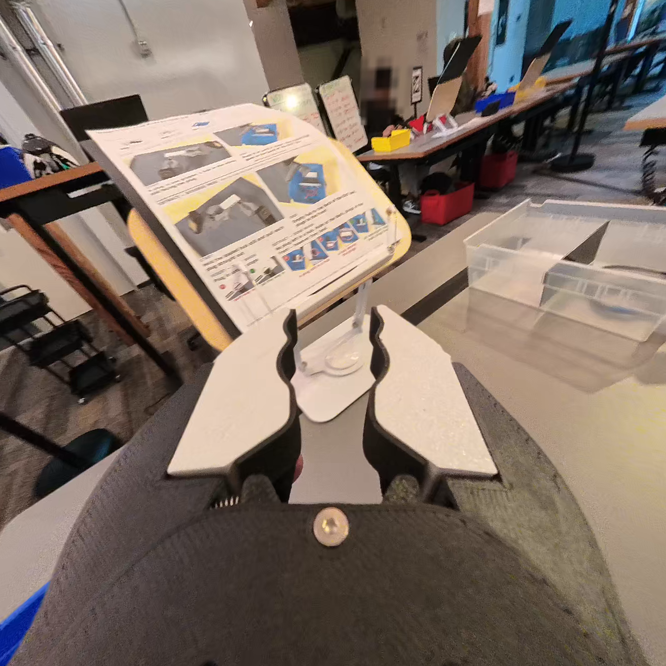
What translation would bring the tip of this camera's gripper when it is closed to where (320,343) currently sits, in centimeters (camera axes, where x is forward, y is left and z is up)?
(40.4, 2.4, -3.1)

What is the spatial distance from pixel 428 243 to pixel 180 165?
2.411 metres

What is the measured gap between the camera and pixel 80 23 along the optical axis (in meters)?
2.743

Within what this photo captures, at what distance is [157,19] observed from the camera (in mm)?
3034

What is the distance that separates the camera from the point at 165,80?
10.615ft

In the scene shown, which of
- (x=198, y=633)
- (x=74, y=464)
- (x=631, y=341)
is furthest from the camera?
(x=74, y=464)

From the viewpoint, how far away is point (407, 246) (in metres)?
0.431

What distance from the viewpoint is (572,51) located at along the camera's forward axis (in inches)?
183.97

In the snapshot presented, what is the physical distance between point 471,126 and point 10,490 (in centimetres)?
389.3

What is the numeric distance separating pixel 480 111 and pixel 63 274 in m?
3.799

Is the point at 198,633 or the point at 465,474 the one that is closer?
the point at 198,633

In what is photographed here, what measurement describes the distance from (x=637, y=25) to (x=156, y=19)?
281.54 inches

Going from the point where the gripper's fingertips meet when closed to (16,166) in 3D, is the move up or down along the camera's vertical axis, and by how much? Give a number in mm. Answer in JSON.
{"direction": "up", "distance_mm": 576}

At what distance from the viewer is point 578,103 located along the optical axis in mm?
3655

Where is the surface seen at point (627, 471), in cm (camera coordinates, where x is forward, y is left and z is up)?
(28.4, -29.9, -14.0)

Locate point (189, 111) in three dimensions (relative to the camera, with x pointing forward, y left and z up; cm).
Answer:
(347.7, 178.0, 275.1)

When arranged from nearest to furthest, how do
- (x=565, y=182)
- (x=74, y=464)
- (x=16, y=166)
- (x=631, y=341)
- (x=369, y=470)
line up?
(x=369, y=470), (x=631, y=341), (x=16, y=166), (x=74, y=464), (x=565, y=182)

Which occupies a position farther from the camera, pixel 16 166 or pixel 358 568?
pixel 16 166

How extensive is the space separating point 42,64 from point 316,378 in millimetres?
4411

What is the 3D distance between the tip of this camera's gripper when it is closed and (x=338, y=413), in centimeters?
30.4

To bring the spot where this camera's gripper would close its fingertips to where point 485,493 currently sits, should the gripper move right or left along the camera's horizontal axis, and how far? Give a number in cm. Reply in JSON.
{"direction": "right", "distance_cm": 3.1}

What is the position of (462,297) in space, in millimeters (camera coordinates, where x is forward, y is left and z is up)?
(555, -258, 71)

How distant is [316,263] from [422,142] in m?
2.479

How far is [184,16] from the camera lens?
3142 mm

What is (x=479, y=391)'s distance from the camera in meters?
0.081

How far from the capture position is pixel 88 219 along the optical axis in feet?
9.322

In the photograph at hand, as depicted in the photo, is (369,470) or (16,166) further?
(16,166)
